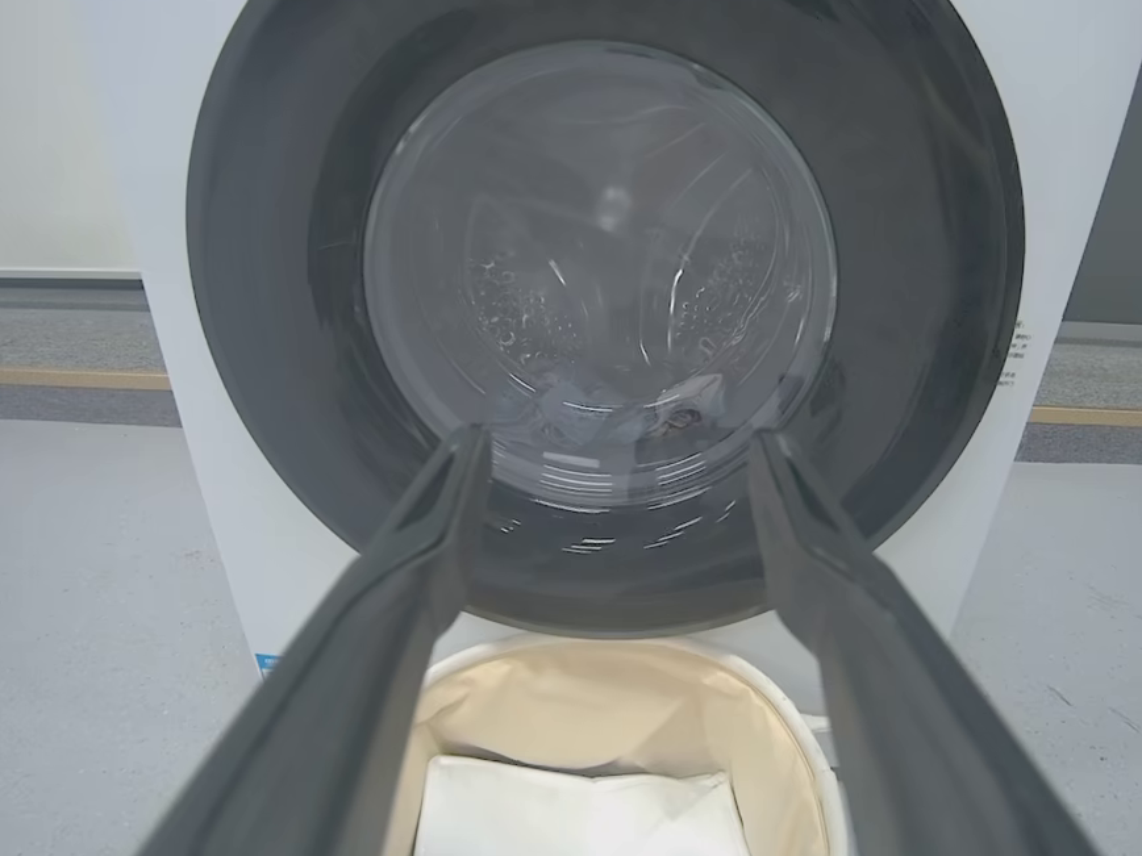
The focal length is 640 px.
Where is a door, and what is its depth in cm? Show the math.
Location: (920, 246)
Endpoints: (191, 276), (1021, 276)
Size in the image = 1021 - 191 = 830 px
Real size ≈ 50.2 cm
Distance from the camera = focal length × real size / size in the image = 640 × 50.2 / 830 = 38.7 cm
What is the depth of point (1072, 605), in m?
0.92
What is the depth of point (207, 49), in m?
0.35
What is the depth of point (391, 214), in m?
0.42
